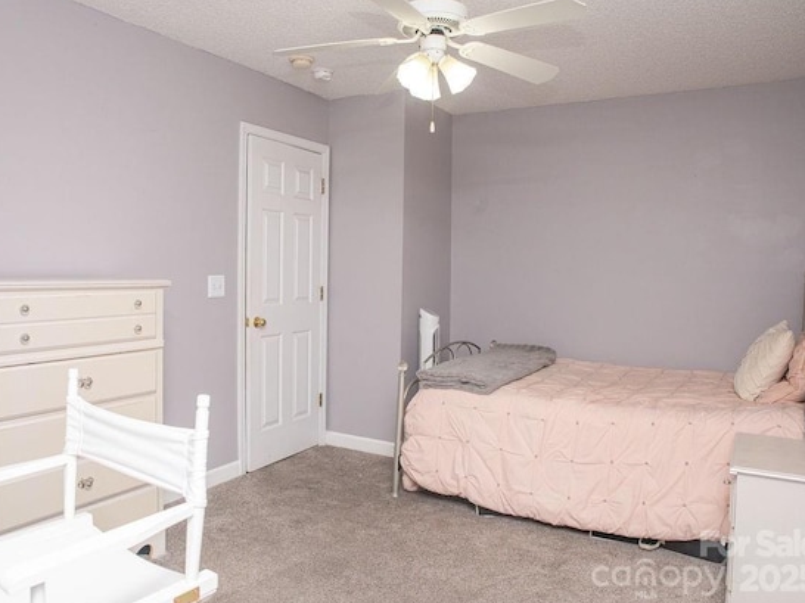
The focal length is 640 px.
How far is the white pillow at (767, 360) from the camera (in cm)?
307.4
